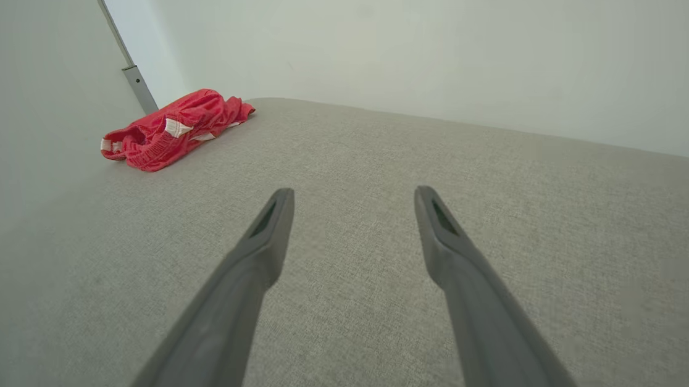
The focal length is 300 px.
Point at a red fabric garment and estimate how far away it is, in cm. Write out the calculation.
Position in the image: (189, 122)
Opposite edges: (117, 159), (240, 99)
Size in pixels = sqrt((240 - 117)^2 + (159 - 99)^2) = 137 px
Physical size: about 19.4 cm
Depth = focal length * physical size / size in pixels = 300 * 19.4 / 137 = 42.5 cm
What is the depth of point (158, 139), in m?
0.367
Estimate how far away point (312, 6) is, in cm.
61.2
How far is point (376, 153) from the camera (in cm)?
32.8
